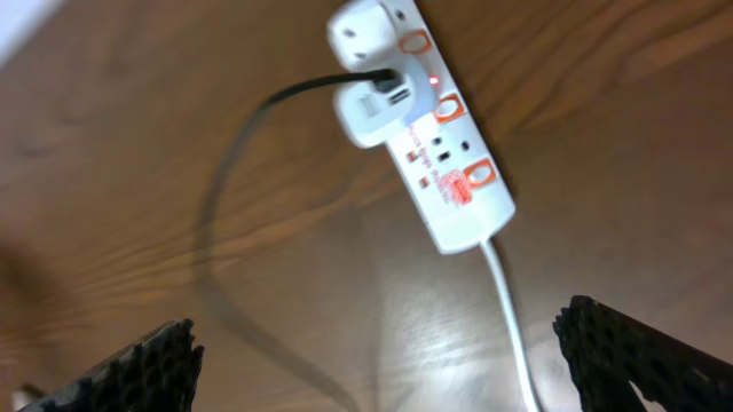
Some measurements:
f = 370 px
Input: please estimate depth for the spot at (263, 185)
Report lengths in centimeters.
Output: 36.7
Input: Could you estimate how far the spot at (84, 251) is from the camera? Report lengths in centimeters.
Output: 46.4
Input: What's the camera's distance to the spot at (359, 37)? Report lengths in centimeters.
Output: 28.4
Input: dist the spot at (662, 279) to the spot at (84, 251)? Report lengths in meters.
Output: 0.605
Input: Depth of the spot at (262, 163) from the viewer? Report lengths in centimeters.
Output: 36.3
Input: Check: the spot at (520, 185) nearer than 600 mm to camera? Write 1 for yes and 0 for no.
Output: 1
